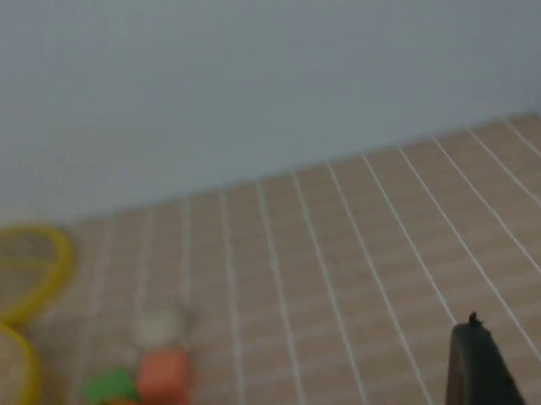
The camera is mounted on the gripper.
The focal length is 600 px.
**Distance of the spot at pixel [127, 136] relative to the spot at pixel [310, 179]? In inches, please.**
9 inches.

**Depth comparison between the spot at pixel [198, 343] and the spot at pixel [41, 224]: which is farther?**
The spot at pixel [41, 224].

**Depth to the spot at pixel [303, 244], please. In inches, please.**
25 inches.

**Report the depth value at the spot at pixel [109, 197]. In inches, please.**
29 inches.

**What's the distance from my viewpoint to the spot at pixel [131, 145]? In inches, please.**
28 inches.

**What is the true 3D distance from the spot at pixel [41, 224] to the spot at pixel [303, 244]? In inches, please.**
13 inches.

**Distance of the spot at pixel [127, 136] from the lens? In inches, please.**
28 inches.

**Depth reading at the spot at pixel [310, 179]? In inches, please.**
29 inches.

